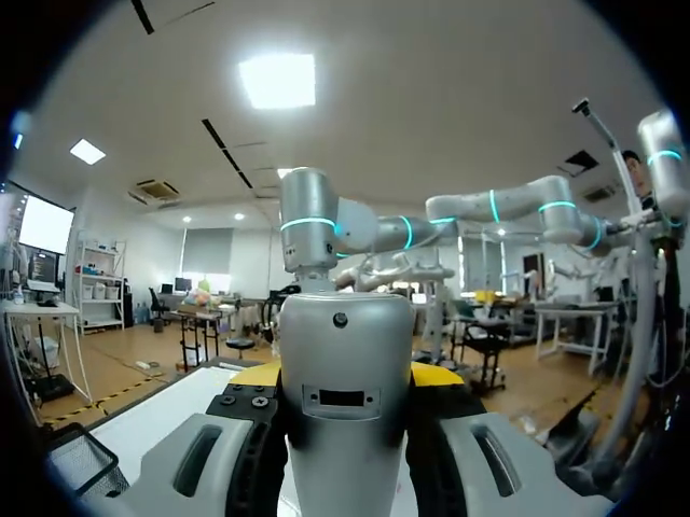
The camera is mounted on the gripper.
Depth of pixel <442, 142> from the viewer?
219.8 centimetres

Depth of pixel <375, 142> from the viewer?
233.9 centimetres

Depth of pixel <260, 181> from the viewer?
317.1 centimetres

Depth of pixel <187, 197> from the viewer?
336.9 centimetres

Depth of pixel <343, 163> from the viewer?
279.0 centimetres

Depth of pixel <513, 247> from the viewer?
471.1 centimetres

